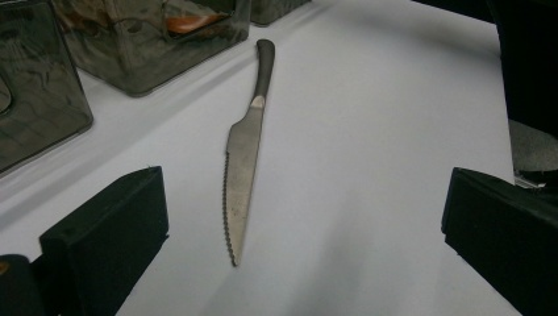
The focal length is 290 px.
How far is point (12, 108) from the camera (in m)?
0.14
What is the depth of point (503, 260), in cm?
6.8
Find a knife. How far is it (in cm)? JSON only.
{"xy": [242, 144], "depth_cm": 18.7}
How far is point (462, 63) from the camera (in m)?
0.33
